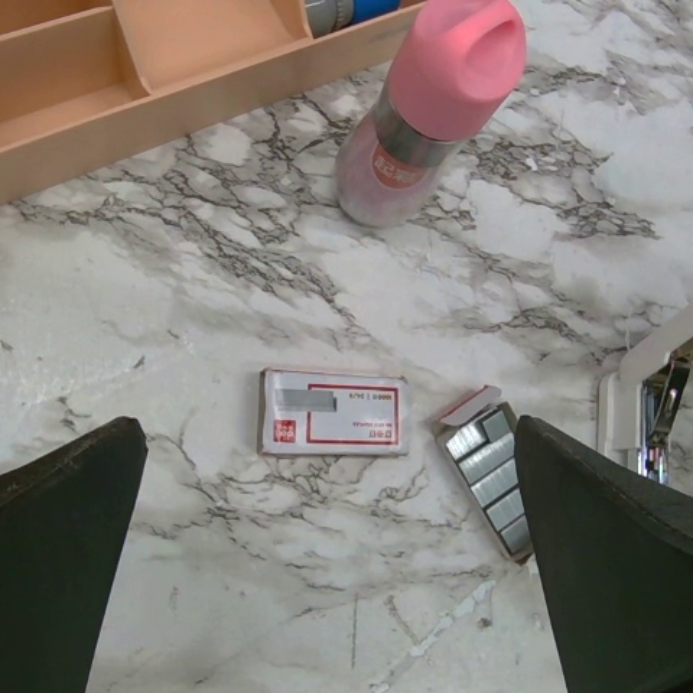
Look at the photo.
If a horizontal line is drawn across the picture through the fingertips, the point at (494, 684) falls below it.
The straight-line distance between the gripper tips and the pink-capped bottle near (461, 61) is 5 inches.
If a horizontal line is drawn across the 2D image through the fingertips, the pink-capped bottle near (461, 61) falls above it.
